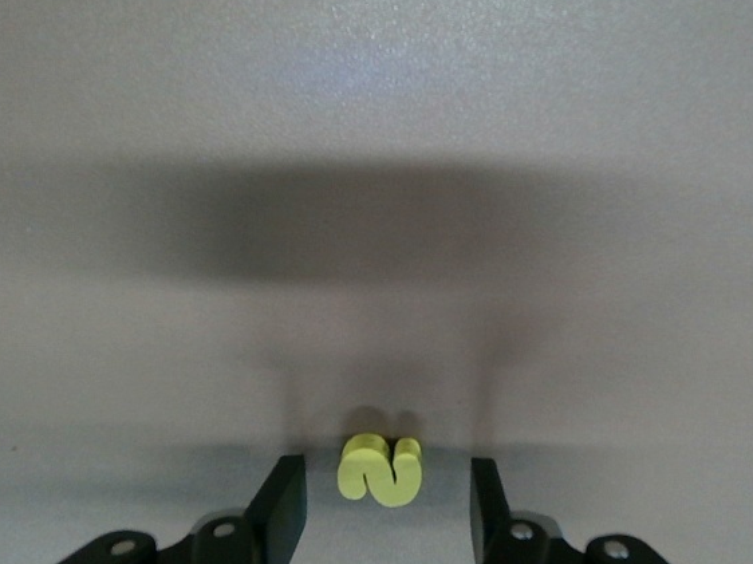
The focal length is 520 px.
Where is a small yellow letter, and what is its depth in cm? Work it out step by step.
Position in the image: (363, 464)
Opposite edges: (340, 466), (421, 475)
Span in pixels = √((421 − 340)² + (475 − 466)²) = 81 px
Actual span ≈ 2.4 cm
Depth = focal length × actual span ÷ span in pixels = 520 × 2.4 ÷ 81 = 15.4 cm
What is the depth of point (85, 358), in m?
0.147
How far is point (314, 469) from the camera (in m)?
0.159
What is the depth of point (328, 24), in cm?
12.0
